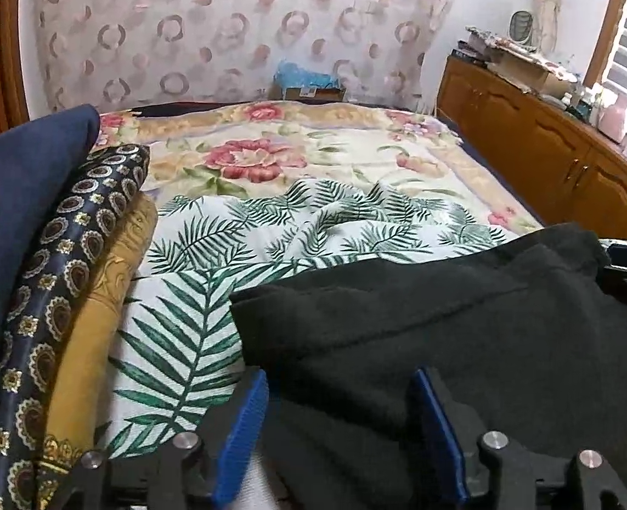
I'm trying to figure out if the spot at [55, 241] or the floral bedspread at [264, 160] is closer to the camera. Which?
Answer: spot at [55, 241]
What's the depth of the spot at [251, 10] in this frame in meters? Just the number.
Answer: 1.362
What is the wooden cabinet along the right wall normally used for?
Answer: Storing household items.
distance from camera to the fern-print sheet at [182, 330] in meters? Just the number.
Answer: 0.153
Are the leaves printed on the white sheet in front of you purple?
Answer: No, they're green.
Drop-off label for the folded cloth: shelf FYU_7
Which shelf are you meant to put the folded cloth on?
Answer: Shelf FYU_7
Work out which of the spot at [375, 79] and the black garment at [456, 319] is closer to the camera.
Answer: black garment at [456, 319]
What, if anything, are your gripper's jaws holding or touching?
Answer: The open jaws are at the dark cloth, but they don't appear to be gripping it.
